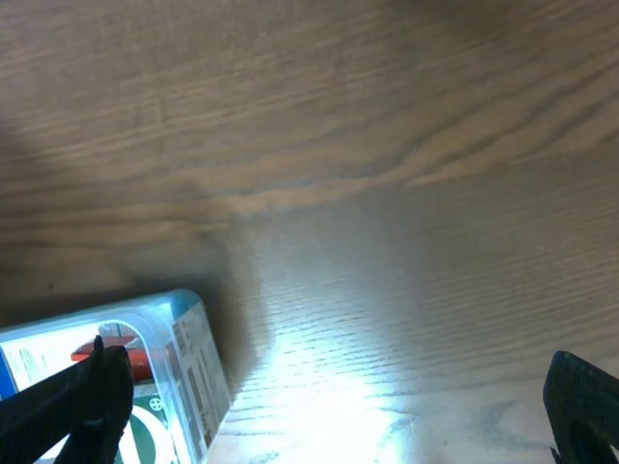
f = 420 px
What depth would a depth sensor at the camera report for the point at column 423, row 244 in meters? 0.311
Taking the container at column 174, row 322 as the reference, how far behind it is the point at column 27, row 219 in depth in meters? 0.077
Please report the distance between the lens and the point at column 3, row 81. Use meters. 0.343
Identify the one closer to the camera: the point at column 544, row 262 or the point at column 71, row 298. point at column 544, row 262
